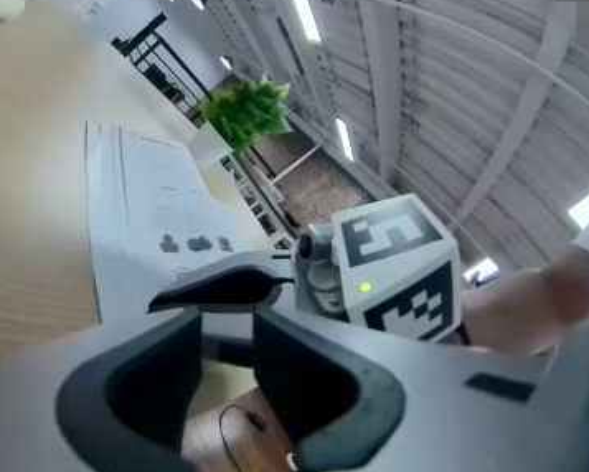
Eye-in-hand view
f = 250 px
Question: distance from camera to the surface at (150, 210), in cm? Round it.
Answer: 22 cm

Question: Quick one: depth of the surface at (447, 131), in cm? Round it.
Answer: 280 cm

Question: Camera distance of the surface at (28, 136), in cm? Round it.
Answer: 12 cm

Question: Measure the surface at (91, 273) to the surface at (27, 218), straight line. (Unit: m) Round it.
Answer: 0.06 m

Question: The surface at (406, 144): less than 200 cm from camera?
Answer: No

